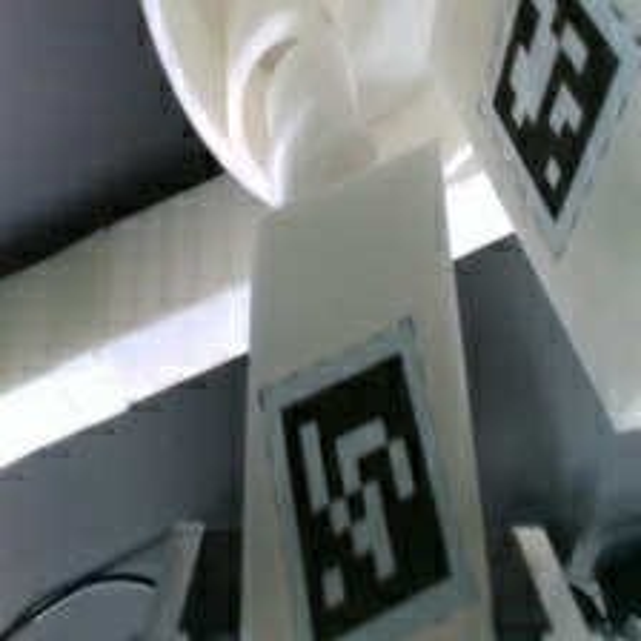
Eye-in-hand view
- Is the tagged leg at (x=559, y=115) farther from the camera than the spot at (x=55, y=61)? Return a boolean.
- False
